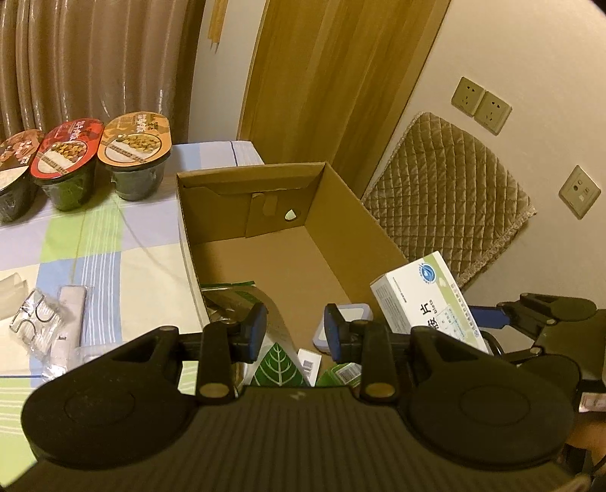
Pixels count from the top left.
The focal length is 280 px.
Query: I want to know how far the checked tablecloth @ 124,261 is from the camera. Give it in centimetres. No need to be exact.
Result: 34 centimeters.
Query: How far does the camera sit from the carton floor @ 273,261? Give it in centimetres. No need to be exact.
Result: 41 centimeters.
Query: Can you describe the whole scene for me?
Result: An open brown cardboard box with a few packaged items inside sits by a table with a checked cloth, where three lidded bowls stand in a row. A black gripper fills the foreground, and on the right another dark robotic gripper is by a small white and green box. Behind them are a wood-grain door, a brown curtain, a quilted cover and a pale wall with sockets.
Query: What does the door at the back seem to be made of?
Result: It looks like it's made of wood, or something with a wood-grain finish.
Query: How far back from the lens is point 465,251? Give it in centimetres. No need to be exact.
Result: 60 centimeters.
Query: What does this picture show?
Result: It shows a black gripper in front of an open cardboard box holding packaged goods, with a small white and green carton held up over its right side.
